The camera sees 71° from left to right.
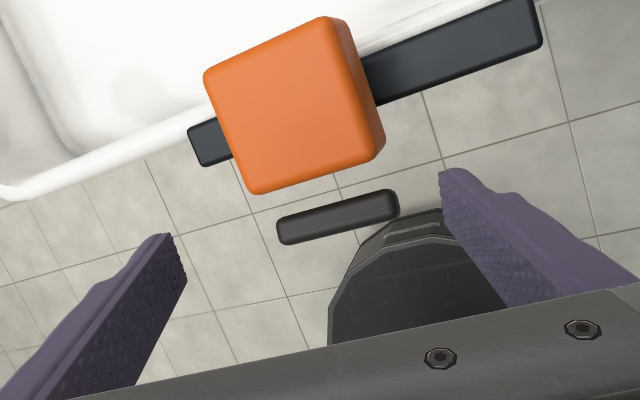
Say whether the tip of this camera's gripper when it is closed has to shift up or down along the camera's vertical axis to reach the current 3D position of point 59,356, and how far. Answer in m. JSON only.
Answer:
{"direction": "down", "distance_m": 0.027}

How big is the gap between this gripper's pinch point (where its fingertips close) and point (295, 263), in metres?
1.25

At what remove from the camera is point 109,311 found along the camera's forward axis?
0.13 m

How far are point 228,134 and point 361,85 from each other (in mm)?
86

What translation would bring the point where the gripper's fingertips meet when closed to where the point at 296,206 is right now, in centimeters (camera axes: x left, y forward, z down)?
(6.6, 116.3, 0.8)

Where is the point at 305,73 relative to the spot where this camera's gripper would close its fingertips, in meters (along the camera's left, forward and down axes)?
(0.003, 0.063, -0.082)

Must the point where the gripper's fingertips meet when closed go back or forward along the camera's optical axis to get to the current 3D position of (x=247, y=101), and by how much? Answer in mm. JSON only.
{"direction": "forward", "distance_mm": 79}

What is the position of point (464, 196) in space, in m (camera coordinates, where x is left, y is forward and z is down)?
(-0.048, 0.149, -0.001)

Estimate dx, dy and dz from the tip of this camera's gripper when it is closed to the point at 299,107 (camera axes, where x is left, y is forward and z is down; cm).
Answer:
(0.7, 7.0, -6.4)

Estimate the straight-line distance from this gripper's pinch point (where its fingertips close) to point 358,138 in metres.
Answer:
0.08

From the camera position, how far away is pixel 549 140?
108.1 centimetres

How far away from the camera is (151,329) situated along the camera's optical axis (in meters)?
0.15

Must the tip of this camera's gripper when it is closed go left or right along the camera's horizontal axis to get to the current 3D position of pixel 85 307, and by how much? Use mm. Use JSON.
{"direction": "left", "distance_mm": 65}

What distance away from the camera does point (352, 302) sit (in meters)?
1.10

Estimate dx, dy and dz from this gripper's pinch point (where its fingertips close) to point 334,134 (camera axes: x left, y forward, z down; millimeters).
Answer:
(-13, 69, -49)

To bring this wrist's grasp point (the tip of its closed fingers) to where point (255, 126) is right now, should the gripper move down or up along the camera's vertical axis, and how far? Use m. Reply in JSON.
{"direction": "up", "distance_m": 0.056}

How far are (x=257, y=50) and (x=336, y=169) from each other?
8.1cm

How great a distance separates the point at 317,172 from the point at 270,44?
77 mm

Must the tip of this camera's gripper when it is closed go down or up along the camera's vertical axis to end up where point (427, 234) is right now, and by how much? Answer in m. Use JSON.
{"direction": "down", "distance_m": 0.066}

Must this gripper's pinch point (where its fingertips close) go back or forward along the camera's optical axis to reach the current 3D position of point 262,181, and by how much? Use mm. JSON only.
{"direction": "forward", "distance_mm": 92}
